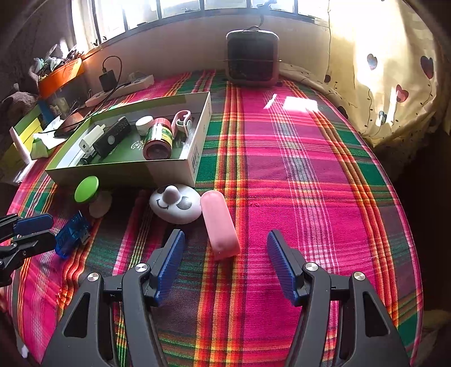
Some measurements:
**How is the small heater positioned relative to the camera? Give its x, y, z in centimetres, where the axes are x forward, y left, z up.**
(27.7, -5.7, 26.3)

